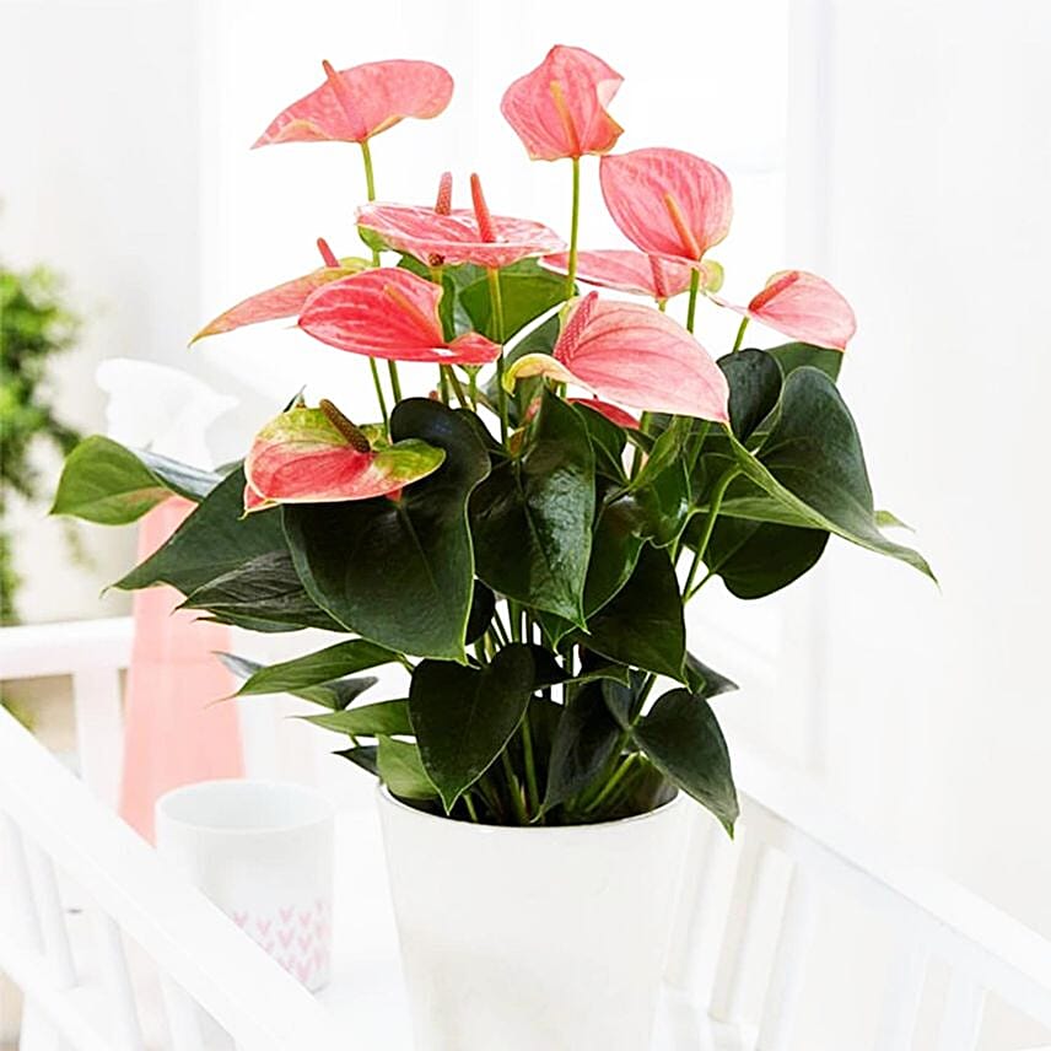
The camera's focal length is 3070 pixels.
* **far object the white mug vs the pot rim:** The white mug.
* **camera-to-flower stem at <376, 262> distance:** 4ft.
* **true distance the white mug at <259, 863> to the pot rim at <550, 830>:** 1ft.
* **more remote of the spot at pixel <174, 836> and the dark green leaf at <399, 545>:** The spot at pixel <174, 836>.
